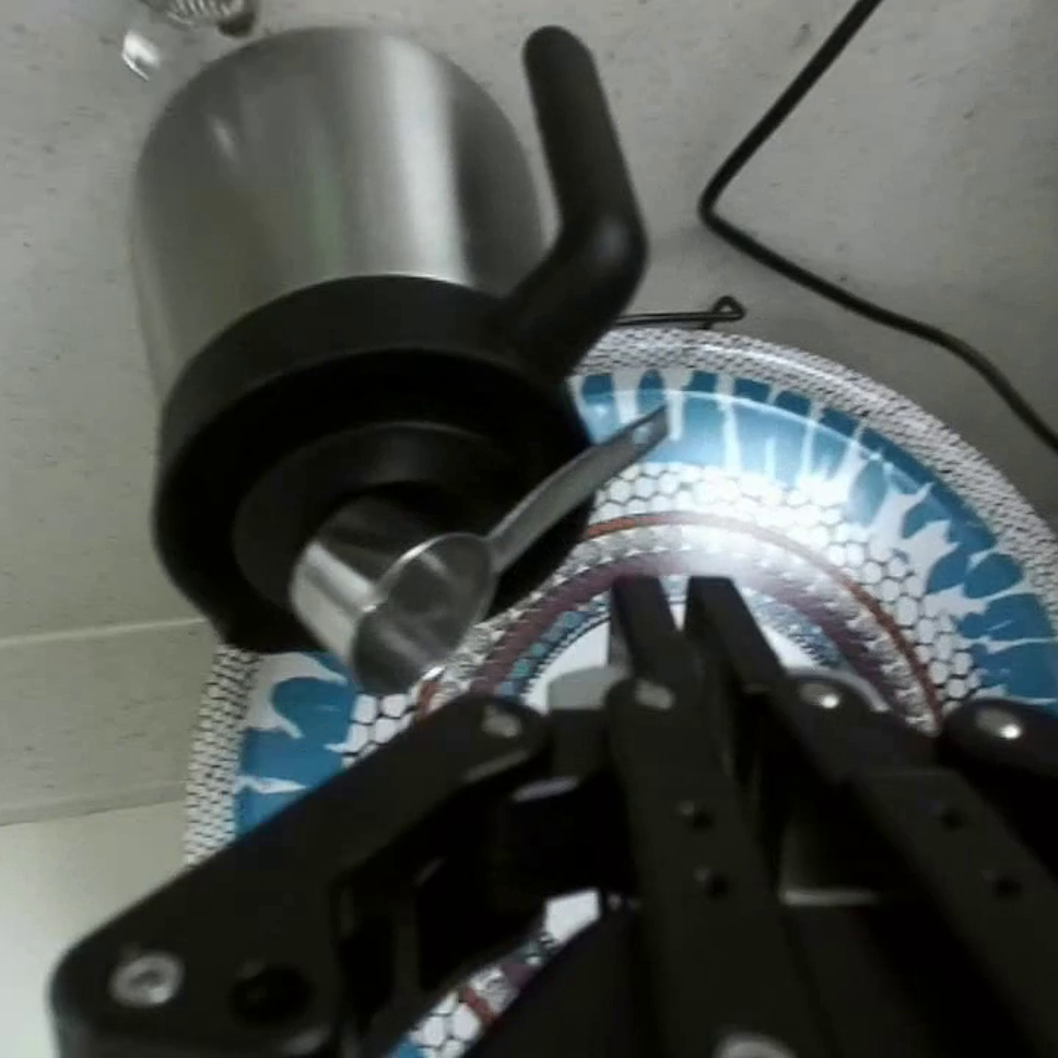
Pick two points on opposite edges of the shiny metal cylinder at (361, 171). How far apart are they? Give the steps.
Physical size ≈ 13.6 cm
Endpoints: (132, 232), (513, 132)
Apparent size = √((513 − 132)² + (232 − 132)²) = 394 px
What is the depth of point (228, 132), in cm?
34.1
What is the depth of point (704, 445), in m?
0.48
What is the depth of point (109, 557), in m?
0.56
